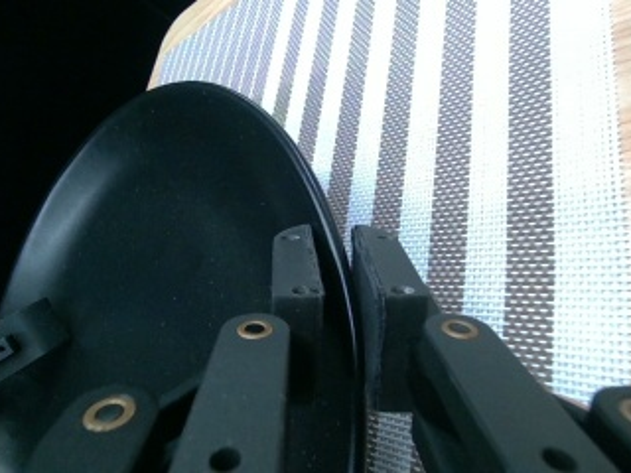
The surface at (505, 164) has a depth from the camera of 12.5 cm.
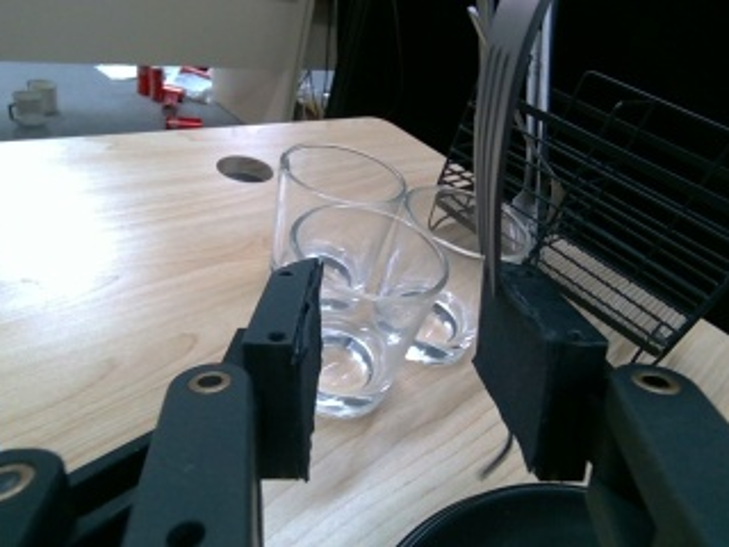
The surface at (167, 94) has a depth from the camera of 212.1 cm.
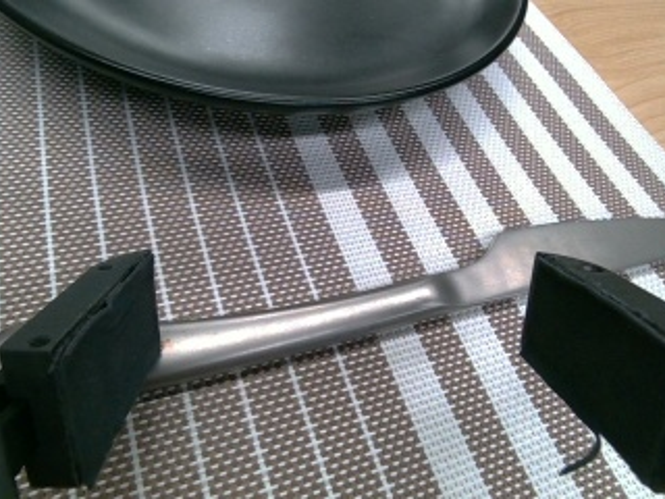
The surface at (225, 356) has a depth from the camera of 10.4 cm.
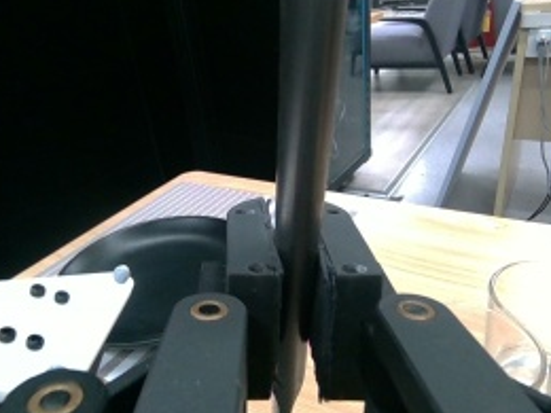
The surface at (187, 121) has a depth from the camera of 163.6 cm.
